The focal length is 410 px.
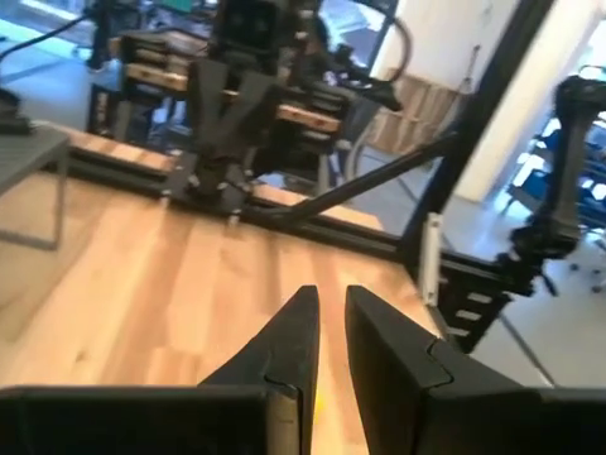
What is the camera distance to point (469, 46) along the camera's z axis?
12.648ft

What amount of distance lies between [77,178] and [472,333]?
73.8 centimetres

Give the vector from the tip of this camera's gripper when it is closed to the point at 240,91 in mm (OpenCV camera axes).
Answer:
(-54, -117, 182)

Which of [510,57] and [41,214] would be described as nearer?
[41,214]

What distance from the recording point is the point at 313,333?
7.7cm

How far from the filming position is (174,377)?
361 millimetres

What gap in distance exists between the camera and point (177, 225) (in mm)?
585

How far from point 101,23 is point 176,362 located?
3.907 metres

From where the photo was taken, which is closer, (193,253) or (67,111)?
(193,253)

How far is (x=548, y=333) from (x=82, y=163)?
2.705 meters

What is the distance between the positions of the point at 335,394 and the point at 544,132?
4372 mm

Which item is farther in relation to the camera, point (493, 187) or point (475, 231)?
point (493, 187)

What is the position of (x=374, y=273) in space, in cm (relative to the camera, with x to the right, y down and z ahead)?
(11.4, 7.4, 65.7)

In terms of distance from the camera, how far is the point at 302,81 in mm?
327

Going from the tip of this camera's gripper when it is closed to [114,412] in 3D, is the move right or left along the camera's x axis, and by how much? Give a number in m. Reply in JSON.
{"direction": "left", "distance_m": 0.025}

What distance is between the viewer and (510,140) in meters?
3.965

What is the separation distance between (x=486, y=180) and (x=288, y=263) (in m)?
4.007

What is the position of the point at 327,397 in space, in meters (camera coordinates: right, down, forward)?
(0.024, 0.167, 0.399)

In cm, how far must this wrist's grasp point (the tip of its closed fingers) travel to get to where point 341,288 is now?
48.2

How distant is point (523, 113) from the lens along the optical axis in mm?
3850

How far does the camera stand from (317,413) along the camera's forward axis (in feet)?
1.241

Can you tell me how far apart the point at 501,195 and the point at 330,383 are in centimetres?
433.4

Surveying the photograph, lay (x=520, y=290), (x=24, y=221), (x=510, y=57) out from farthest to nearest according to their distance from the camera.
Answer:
(x=520, y=290)
(x=510, y=57)
(x=24, y=221)

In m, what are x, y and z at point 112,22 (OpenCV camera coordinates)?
(-1.588, -1.714, 3.399)

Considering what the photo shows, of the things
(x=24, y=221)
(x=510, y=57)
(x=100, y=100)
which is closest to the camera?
(x=24, y=221)

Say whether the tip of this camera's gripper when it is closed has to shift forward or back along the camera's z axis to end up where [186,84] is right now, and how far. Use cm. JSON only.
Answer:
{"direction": "forward", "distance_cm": 19.8}

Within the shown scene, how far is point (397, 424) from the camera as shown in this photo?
0.221 feet
